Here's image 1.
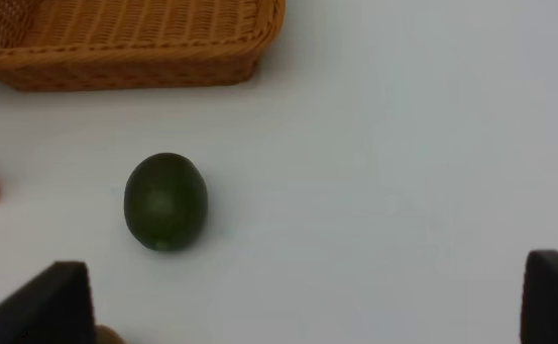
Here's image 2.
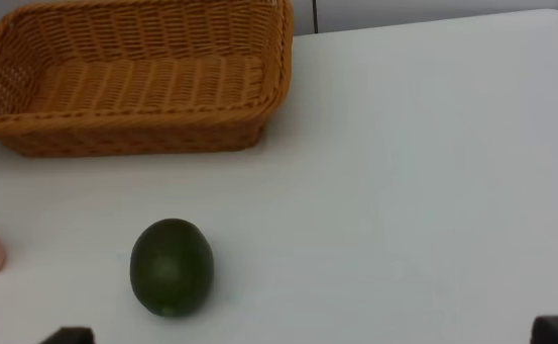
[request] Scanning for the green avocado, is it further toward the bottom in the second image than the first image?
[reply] yes
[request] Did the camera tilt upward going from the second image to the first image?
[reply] no
